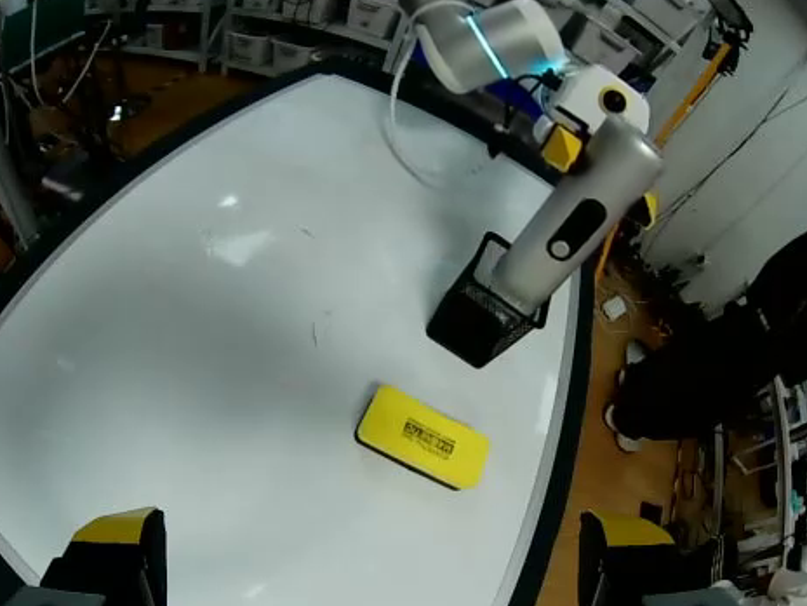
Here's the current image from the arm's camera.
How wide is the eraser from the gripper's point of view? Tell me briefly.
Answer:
I'd estimate 0.054 m.
